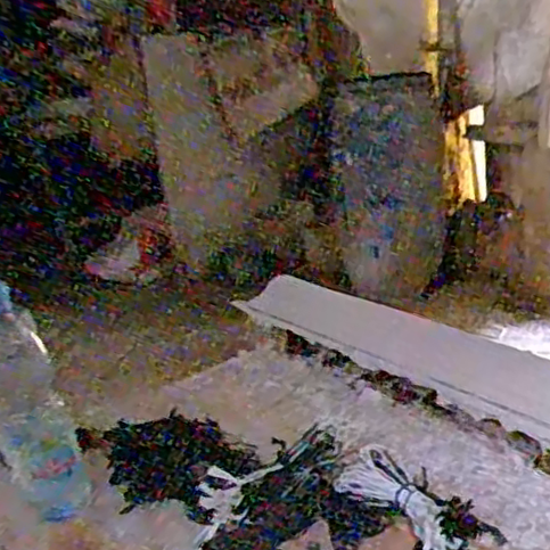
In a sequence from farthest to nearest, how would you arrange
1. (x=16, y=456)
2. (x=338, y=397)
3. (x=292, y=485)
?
(x=338, y=397), (x=16, y=456), (x=292, y=485)

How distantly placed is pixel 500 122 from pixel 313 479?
2.253 metres

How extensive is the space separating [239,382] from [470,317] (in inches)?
77.63

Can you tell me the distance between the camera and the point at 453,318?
279.2 centimetres

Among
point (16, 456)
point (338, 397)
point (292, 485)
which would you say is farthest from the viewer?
point (338, 397)

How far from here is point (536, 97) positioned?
98.54 inches

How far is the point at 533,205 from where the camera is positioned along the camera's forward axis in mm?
2632

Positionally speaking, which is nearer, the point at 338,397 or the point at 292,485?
the point at 292,485

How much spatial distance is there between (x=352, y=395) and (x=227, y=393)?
0.568 ft

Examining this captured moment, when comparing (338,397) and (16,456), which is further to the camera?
(338,397)

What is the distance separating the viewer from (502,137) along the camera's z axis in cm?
265.9

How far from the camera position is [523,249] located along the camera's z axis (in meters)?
2.678

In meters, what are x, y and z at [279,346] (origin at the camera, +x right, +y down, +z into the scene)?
(0.007, 0.096, 0.956)

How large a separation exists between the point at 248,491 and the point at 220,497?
0.083 feet

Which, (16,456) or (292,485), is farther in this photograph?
(16,456)

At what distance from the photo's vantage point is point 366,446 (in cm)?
66.5

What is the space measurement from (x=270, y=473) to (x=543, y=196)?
223.4 cm

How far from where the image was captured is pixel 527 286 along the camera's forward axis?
266.1 cm

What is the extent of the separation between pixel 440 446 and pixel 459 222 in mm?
2241

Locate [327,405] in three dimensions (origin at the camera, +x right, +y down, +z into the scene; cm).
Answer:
(6.2, 15.6, 84.5)

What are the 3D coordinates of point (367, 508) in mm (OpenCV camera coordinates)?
(81, 207, 618)

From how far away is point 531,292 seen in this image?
2647mm

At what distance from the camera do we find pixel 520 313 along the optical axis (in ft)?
8.655
